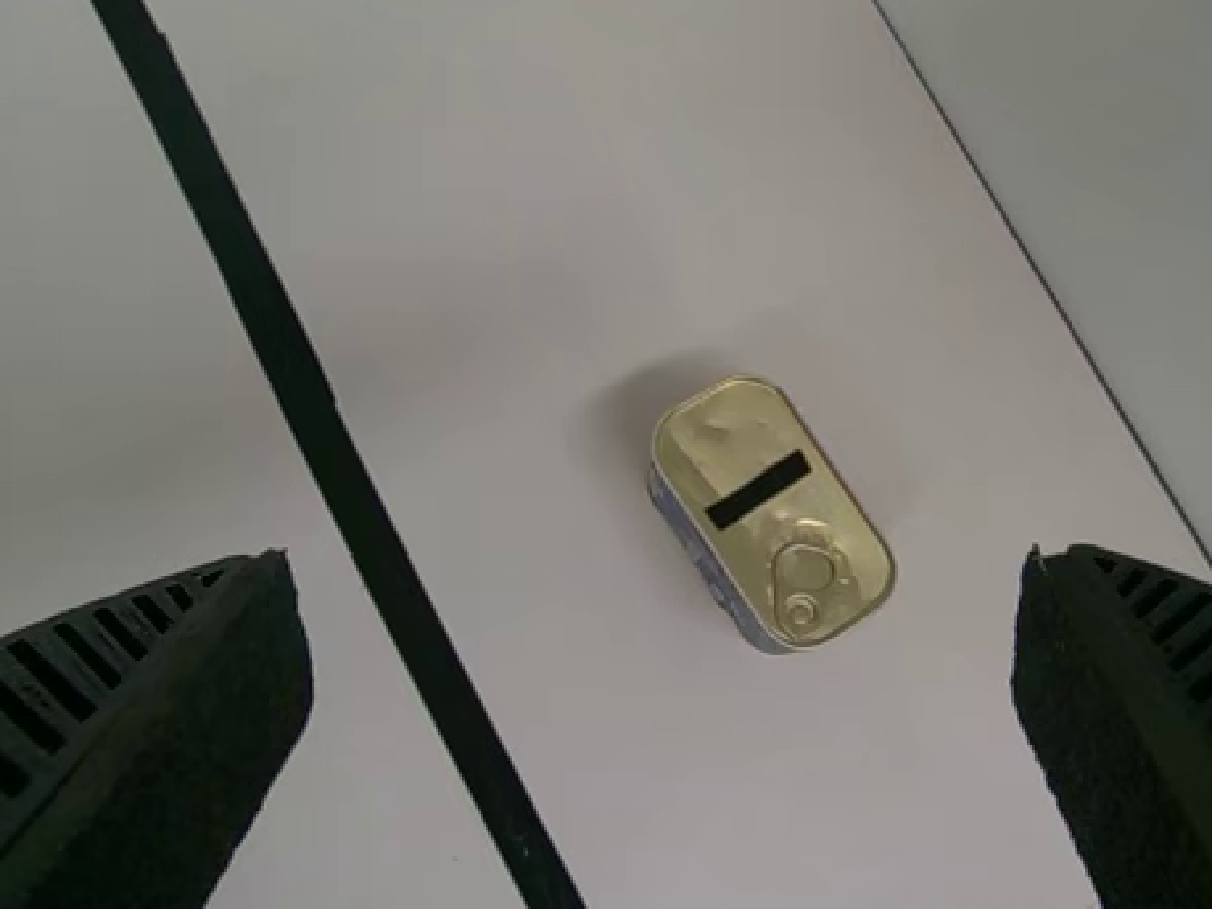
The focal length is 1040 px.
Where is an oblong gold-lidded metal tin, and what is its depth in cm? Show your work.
Location: (772, 519)
Edges: (687, 400), (841, 631)
Apparent size = √((841 − 687)² + (631 − 400)²) = 278 px
True size ≈ 10.0 cm
Distance from the camera = focal length × true size / apparent size = 1040 × 10.0 / 278 = 37.4 cm
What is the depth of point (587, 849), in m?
0.379
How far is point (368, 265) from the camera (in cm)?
41.7
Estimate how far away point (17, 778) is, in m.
0.077
